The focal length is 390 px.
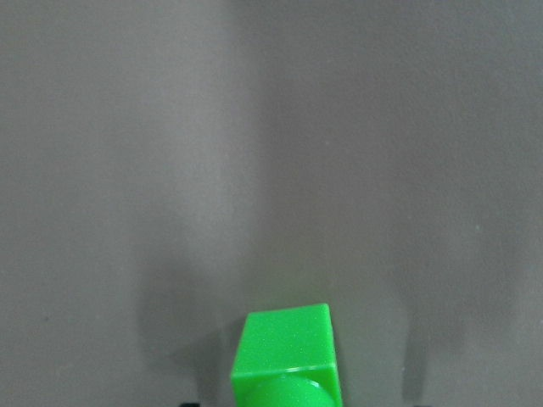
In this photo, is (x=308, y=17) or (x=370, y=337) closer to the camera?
(x=308, y=17)

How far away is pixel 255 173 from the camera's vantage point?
14.2cm

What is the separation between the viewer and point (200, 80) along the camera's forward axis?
0.137 meters

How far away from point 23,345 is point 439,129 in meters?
0.185

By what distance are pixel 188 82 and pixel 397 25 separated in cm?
7.3

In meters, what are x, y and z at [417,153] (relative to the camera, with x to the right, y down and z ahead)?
(0.051, -0.017, 0.137)

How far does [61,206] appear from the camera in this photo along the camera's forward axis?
150 mm

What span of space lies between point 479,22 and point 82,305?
178 mm

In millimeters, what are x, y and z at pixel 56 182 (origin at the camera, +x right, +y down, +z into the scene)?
(-82, -7, 148)

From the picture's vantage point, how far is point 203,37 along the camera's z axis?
134mm

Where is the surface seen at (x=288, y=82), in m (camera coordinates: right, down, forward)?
(0.005, -0.041, 0.135)

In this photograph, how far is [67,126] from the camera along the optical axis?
0.470ft

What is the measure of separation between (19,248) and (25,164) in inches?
1.34

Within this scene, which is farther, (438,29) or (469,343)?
(469,343)

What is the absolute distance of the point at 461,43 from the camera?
0.129 meters

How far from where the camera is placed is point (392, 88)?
0.133 metres

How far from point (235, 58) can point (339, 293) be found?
9.3 cm

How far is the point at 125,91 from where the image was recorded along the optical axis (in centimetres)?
13.9

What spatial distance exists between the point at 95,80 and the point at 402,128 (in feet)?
0.359

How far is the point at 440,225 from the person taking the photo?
141mm

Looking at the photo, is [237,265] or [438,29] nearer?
[438,29]
